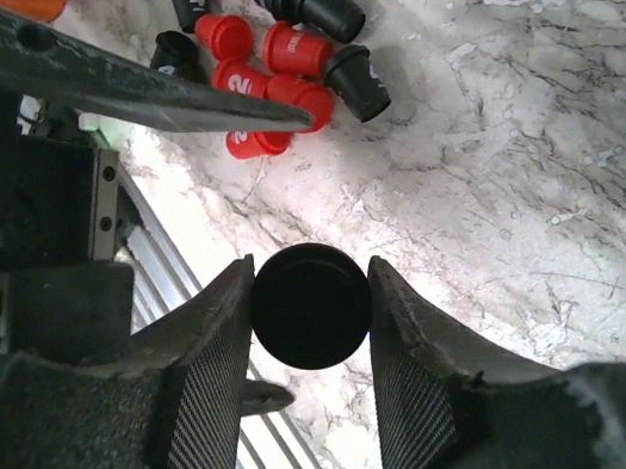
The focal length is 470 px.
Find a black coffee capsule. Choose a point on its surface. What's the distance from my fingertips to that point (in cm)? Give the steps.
Where the fingertips would meet: at (300, 271), depth ≈ 14.9 cm
Black coffee capsule: at (307, 310), depth ≈ 13.4 cm
Ahead = object depth - fingertip depth = 13.4 - 14.9 = -1.5 cm
Right of the fingertips ≈ 0.2 cm
Down from the fingertips ≈ 0.9 cm
Straight-line distance = sqrt(ahead^2 + right^2 + down^2) = sqrt((-1.5)^2 + 0.2^2 + 0.9^2) = 1.8 cm
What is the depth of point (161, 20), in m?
0.423
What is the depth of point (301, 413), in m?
0.339
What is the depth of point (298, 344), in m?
0.135
